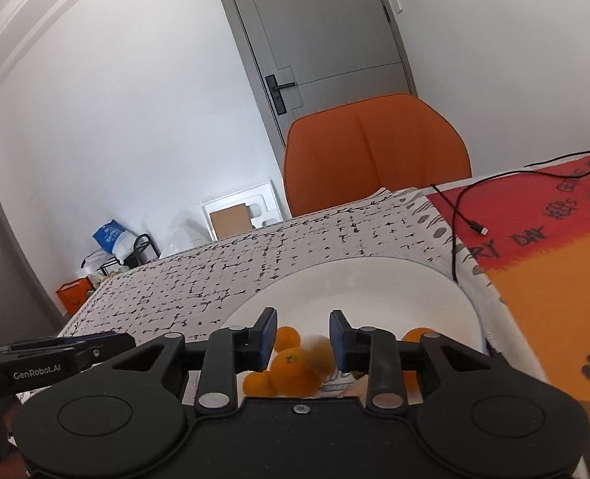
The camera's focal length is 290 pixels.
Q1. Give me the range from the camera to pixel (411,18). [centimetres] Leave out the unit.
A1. 106.3

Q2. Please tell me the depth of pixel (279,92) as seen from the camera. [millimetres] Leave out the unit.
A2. 1486

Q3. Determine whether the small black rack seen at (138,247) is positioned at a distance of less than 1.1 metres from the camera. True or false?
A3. False.

